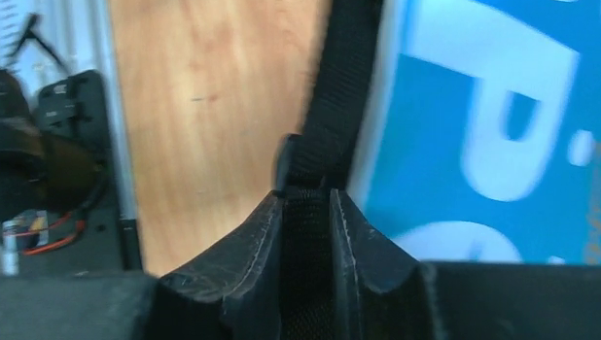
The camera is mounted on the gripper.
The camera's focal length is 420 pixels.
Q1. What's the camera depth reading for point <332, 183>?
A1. 13.3cm

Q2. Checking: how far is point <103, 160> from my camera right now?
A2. 36.5cm

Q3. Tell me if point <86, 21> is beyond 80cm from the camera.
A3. no

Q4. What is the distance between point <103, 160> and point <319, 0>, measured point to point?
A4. 23.4cm

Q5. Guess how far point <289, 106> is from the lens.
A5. 34.3cm

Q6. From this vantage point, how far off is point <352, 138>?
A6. 13.4cm

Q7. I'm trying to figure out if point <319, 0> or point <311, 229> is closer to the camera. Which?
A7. point <311, 229>

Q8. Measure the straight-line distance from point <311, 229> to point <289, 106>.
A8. 22.9cm

